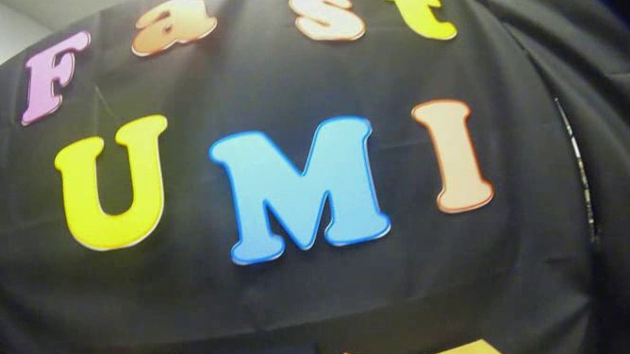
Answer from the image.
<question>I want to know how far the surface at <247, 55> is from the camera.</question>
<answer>66.7 centimeters</answer>
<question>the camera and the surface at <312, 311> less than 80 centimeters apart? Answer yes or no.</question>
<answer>yes</answer>
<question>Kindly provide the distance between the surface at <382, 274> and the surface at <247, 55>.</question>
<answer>64.1 centimeters</answer>
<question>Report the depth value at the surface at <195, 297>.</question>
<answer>55.7 centimeters</answer>
